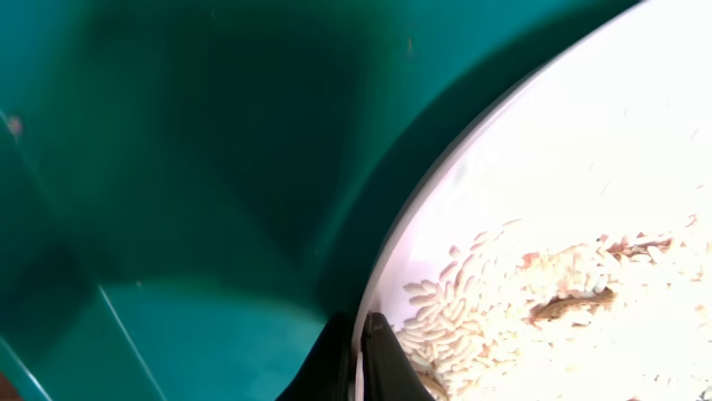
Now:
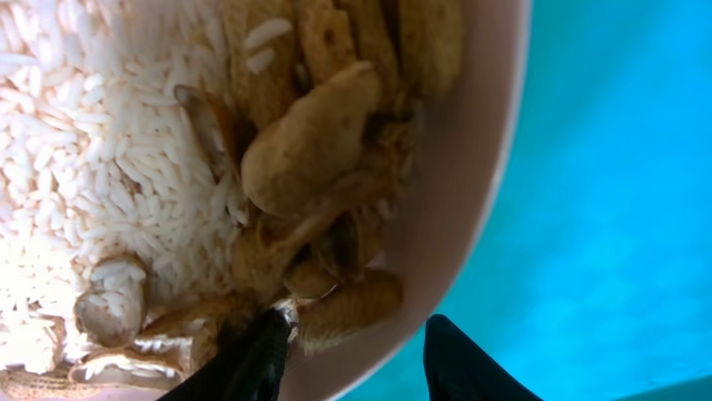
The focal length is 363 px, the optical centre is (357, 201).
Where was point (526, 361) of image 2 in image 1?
out of view
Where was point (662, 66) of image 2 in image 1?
out of view
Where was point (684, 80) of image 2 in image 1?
out of view
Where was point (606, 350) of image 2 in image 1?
out of view
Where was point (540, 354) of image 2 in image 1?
out of view
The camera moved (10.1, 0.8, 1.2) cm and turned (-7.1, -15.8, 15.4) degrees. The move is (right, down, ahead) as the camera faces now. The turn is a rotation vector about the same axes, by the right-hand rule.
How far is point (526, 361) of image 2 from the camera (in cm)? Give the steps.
Same point in image 1: out of view, so can't triangulate
Depth ~ 11.7 cm
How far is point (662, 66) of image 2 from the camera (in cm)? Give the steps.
Same point in image 1: out of view, so can't triangulate
Depth ~ 7.0 cm
